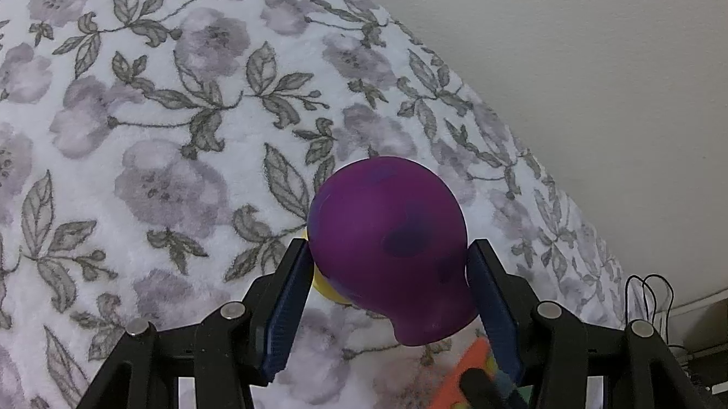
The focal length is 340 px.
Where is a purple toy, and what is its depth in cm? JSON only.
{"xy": [387, 232], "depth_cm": 10.0}
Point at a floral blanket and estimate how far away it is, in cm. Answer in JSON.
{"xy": [165, 71], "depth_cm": 19.7}
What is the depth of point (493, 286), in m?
0.083
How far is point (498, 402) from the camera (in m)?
0.143
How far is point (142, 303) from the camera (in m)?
0.135
